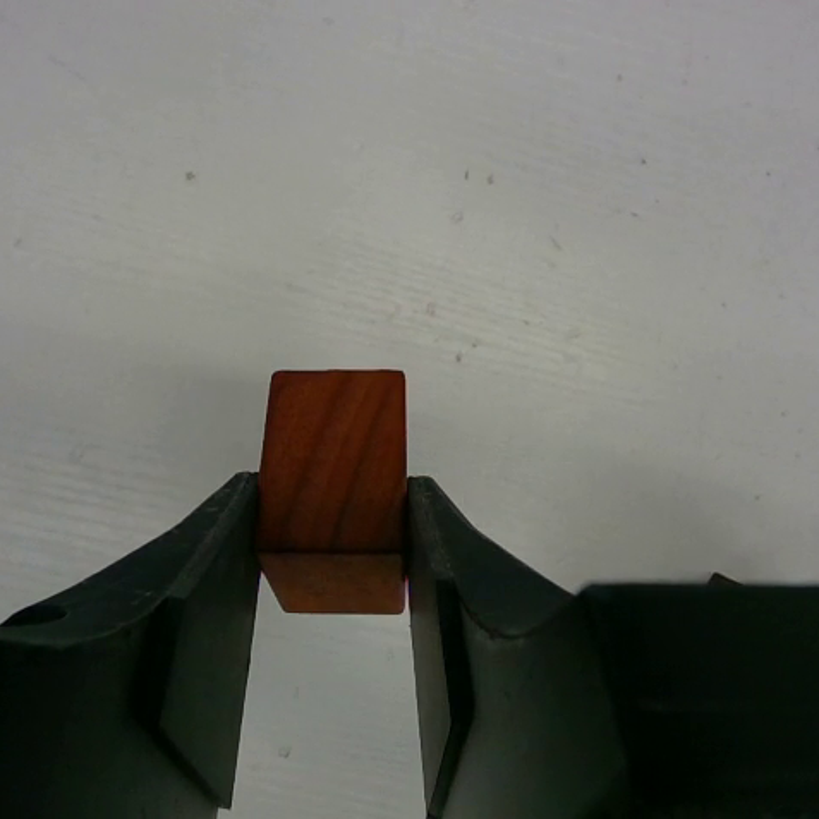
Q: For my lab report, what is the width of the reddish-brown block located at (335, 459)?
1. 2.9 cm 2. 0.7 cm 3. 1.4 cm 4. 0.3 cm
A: 1
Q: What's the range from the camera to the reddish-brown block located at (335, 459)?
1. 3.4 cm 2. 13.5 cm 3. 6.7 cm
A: 2
